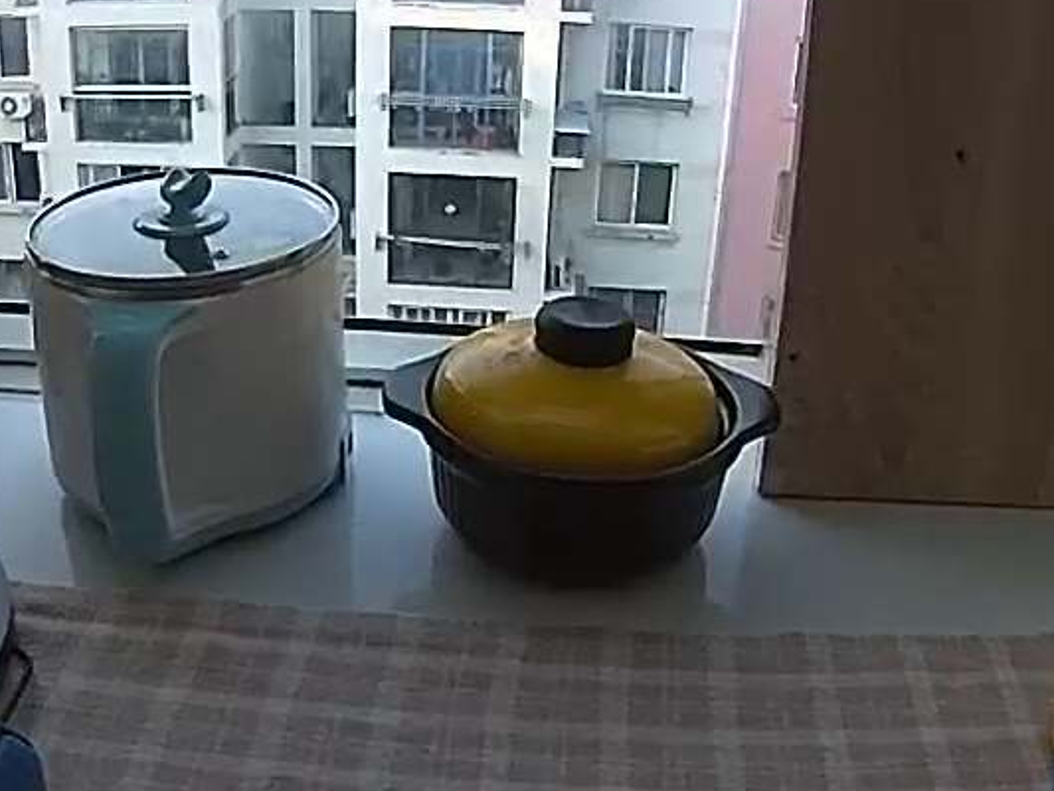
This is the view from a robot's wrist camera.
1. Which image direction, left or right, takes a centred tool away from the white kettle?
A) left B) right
B
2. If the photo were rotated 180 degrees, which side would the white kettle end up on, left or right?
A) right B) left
A
